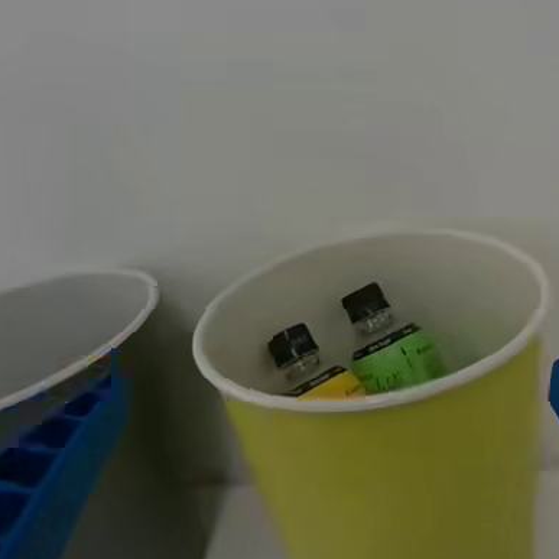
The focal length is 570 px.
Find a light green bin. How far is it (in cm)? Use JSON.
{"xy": [402, 493], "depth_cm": 27.3}
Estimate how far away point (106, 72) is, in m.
0.409
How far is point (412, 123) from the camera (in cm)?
39.7
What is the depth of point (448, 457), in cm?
26.7
